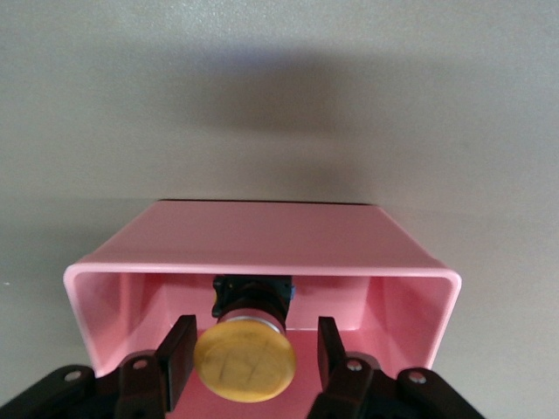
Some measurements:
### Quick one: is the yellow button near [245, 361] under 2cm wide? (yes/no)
No

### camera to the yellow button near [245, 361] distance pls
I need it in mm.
Roughly 121mm

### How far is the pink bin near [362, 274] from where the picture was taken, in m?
Roughly 0.123m

